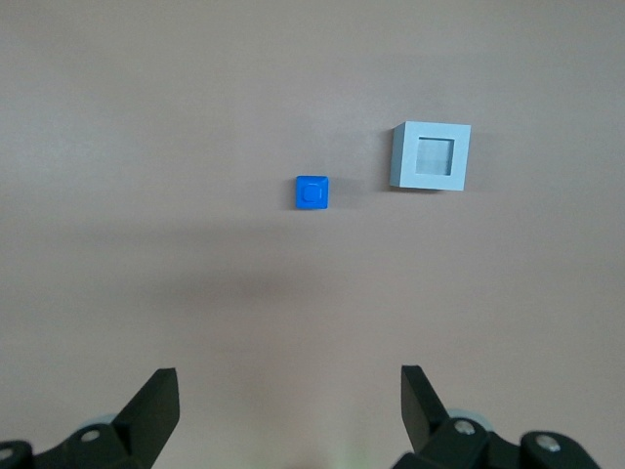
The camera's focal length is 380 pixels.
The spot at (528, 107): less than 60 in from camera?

yes

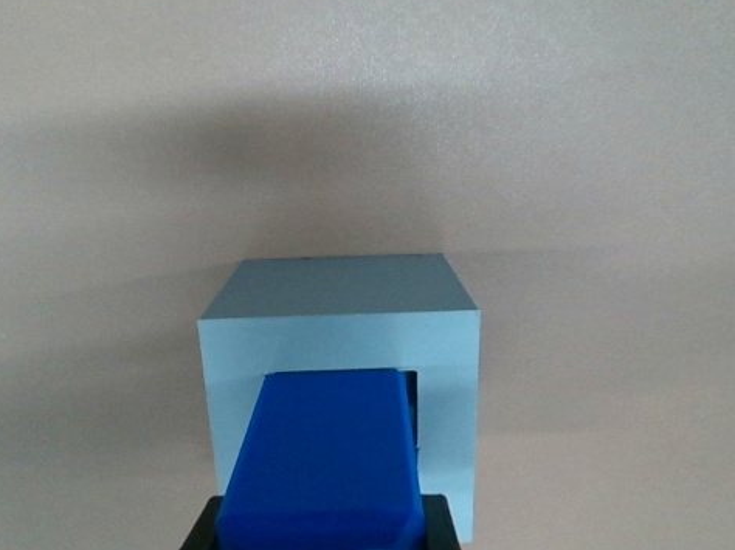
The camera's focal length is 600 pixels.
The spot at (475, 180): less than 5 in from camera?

no

